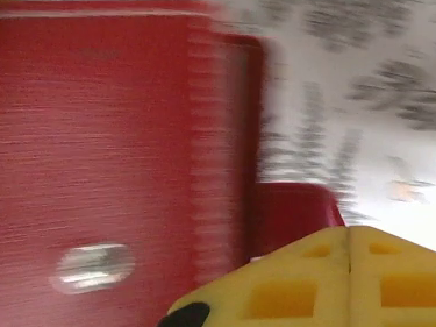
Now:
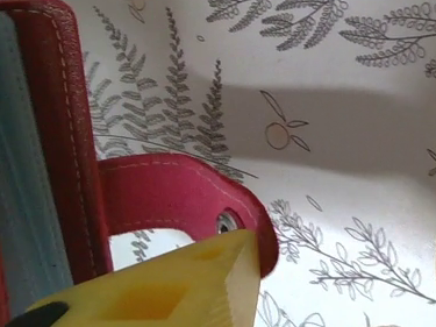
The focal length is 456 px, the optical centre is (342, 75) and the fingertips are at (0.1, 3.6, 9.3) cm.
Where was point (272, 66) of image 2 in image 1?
[404, 140]
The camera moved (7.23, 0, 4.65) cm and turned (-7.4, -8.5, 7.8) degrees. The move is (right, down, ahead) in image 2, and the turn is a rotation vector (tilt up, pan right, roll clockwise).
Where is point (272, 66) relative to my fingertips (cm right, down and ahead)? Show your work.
Match in image 1: (404, 140)
Lens distortion: small
With the camera's turn undone = (404, 140) rotated by (7.4, 8.5, -7.8) degrees = (478, 68)
Parallax in x = 478 − 272 = 206 px
Pixels from centre = 478 − 342 = 136 px
Depth = (focal length × move right − pixels from centre × move ahead) ÷ parallax = (456 × 7.23 − 136 × 4.65) ÷ 206 = (3296.88 − 632.4) ÷ 206 = 2664.48 ÷ 206 = 12.9 cm
Right of the camera = (x − centre x) × depth ÷ focal length = (272 − 342) × 12.9 ÷ 456 = -2.0 cm
Down from the camera = (y − centre y) × depth ÷ focal length = (66 − 75) × 12.9 ÷ 456 = -0.3 cm
Offset = (right, down, depth) − fingertips = (-2.0, -0.3, 12.9) − (0.1, 3.6, 9.3) = (-2.1, -3.9, 3.6) cm
Would the fingertips close on that exact spot? no
